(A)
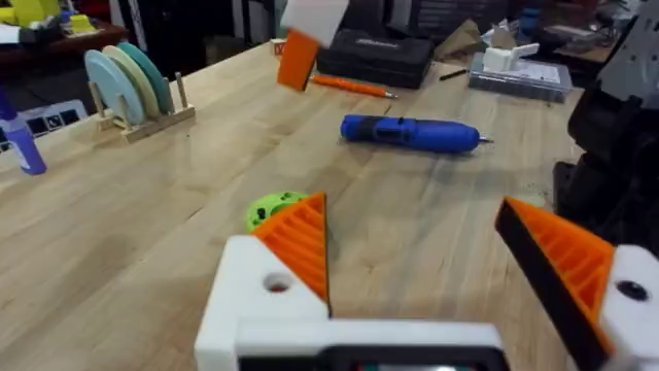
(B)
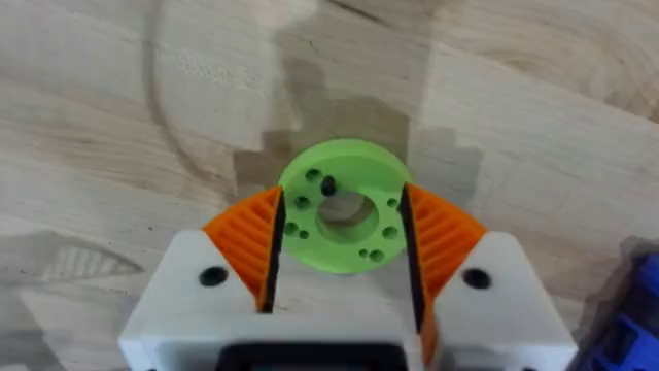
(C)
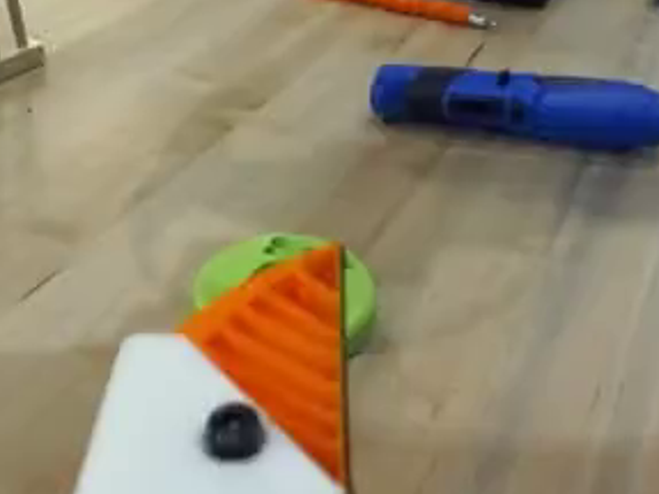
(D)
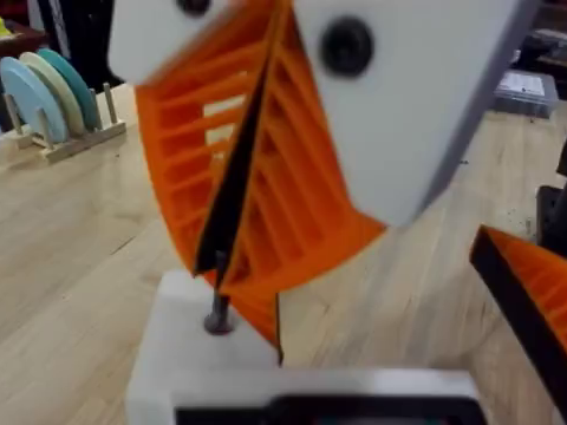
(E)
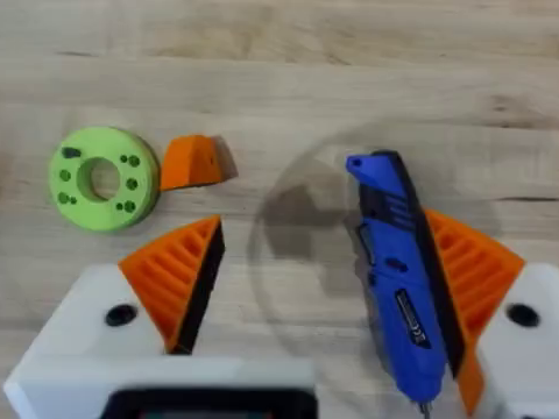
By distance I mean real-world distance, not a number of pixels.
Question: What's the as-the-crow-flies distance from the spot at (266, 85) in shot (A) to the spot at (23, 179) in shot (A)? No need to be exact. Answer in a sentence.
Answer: The spot at (266, 85) in shot (A) and the spot at (23, 179) in shot (A) are 43 cm apart.

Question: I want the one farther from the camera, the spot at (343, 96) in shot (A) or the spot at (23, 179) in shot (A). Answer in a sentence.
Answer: Between the spot at (343, 96) in shot (A) and the spot at (23, 179) in shot (A), the more distant from the lens is the spot at (343, 96) in shot (A).

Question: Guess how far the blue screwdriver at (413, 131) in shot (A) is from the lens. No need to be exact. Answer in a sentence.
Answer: Measured from the camera, the blue screwdriver at (413, 131) in shot (A) is 55 cm away.

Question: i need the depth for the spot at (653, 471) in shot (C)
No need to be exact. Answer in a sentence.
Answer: In camera coordinates, the spot at (653, 471) in shot (C) has a depth of 36 cm.

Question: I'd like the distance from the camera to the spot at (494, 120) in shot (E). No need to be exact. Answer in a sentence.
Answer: The photo places the spot at (494, 120) in shot (E) at a depth of 34 cm.

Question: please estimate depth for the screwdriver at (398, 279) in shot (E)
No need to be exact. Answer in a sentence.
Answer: The camera is separated from the screwdriver at (398, 279) in shot (E) by 32 cm.

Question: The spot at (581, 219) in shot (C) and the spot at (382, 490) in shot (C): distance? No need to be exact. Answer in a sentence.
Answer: The estimated distance from the spot at (382, 490) in shot (C) to the spot at (581, 219) in shot (C) is 24 cm.

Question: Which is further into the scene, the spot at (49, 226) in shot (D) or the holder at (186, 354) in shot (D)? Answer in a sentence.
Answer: From the camera's viewpoint, the farther of the spot at (49, 226) in shot (D) and the holder at (186, 354) in shot (D) is the spot at (49, 226) in shot (D).

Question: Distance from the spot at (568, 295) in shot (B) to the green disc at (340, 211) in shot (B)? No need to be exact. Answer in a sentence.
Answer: Going straight from the green disc at (340, 211) in shot (B) to the spot at (568, 295) in shot (B) covers 19 cm.

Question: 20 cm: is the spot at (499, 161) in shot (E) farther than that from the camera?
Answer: Yes.

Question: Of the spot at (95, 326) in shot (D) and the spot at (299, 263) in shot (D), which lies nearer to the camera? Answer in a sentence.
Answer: Of the spot at (95, 326) in shot (D) and the spot at (299, 263) in shot (D), nearest the camera position is the spot at (299, 263) in shot (D).

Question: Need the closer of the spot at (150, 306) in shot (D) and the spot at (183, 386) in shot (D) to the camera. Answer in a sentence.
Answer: Between the spot at (150, 306) in shot (D) and the spot at (183, 386) in shot (D), the one more in the foreground is the spot at (183, 386) in shot (D).

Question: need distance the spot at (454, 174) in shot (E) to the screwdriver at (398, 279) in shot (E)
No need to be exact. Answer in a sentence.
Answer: The spot at (454, 174) in shot (E) and the screwdriver at (398, 279) in shot (E) are 10 cm apart.

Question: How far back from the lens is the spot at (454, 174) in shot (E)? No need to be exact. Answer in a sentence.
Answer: The spot at (454, 174) in shot (E) lies at roughly 35 cm from the camera.

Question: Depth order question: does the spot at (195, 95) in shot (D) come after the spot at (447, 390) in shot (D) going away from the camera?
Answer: Yes.

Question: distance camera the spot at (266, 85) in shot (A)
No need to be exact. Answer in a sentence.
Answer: From the lens, the spot at (266, 85) in shot (A) is about 76 cm away.

